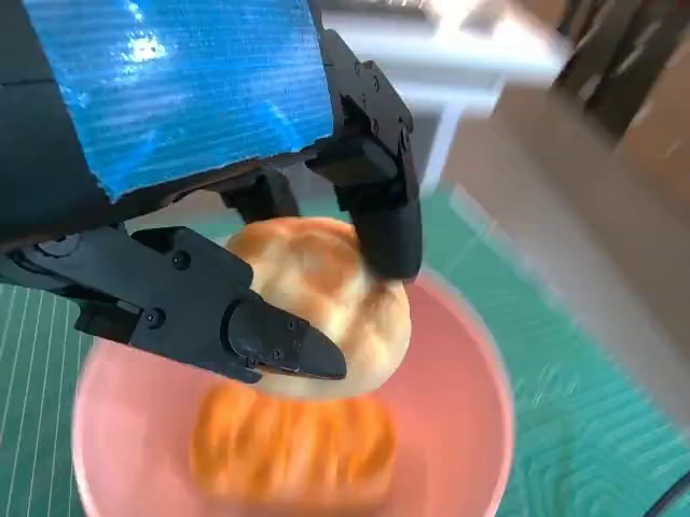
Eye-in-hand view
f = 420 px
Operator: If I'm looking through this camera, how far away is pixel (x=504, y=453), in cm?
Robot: 19 cm
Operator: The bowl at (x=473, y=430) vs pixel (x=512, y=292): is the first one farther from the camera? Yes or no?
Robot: no
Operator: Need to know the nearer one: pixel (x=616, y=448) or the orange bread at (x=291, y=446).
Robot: the orange bread at (x=291, y=446)
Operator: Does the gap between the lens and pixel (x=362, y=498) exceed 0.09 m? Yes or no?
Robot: yes
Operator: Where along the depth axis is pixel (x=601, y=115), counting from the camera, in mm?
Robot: 2374 mm
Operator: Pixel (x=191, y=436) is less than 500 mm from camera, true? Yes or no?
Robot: yes
